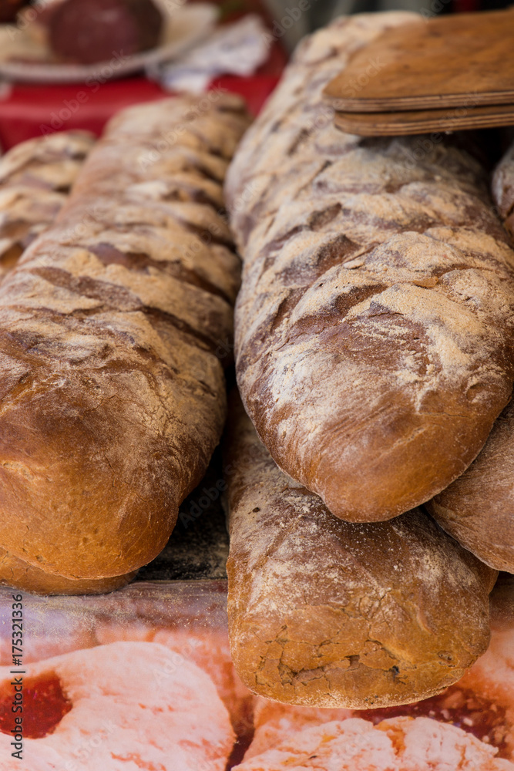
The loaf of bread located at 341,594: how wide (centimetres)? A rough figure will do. ~18 cm
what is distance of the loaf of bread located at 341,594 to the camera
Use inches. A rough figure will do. ~25 in
